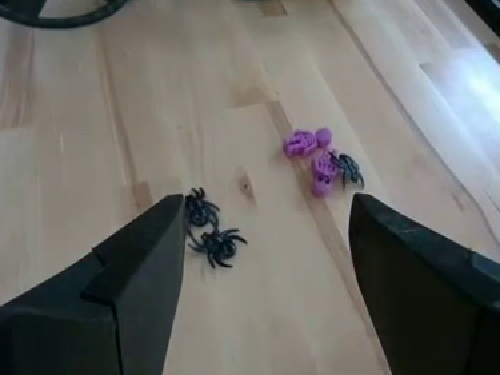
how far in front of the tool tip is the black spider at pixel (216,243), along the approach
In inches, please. approximately 5.0 in
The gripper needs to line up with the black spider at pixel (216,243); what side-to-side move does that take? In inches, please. left by 0.9 in
